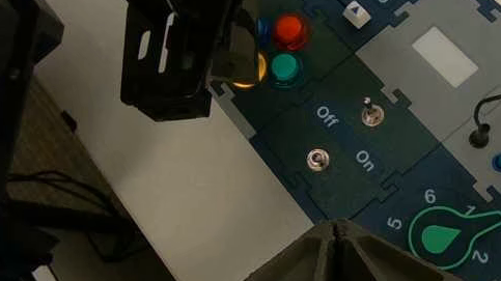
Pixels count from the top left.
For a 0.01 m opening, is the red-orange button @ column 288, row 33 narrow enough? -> no
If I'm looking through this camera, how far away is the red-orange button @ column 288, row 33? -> I'd say 0.357 m.
